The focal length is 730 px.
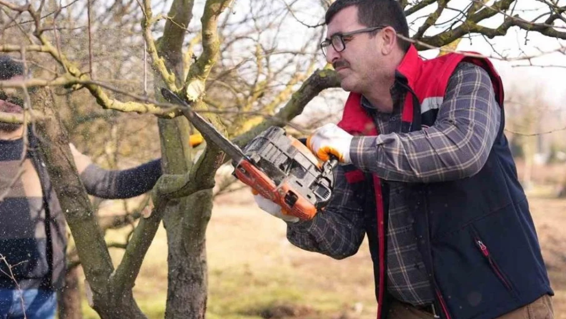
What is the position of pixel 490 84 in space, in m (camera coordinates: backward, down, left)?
(-2.47, -0.25, -0.70)

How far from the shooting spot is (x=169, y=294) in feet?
11.8

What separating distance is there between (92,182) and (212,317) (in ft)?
13.9

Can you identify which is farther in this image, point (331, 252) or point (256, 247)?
point (256, 247)

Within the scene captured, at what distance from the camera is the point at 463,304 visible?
8.15ft

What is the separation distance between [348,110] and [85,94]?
2145 mm

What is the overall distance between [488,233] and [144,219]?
4.77 feet

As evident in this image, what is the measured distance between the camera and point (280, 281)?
9.92 m

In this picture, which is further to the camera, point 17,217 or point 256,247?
point 256,247

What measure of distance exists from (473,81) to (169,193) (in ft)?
4.17

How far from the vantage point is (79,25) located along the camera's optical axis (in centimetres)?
383

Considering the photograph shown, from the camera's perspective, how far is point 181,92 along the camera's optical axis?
2.80 meters

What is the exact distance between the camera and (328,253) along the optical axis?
2844 mm

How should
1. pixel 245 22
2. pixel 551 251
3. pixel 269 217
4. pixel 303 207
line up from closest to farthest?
1. pixel 303 207
2. pixel 245 22
3. pixel 551 251
4. pixel 269 217

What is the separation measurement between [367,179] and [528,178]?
2708 cm

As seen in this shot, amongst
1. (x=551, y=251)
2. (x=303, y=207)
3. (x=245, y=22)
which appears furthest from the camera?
(x=551, y=251)

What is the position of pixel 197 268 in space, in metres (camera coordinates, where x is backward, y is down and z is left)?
(-3.61, 0.54, 0.42)

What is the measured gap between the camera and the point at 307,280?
10069mm

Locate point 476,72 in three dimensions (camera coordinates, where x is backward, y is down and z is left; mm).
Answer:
(-2474, -296, -657)

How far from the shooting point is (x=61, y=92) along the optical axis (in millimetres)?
3608

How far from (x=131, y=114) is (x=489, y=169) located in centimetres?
261

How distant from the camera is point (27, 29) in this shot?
3425mm
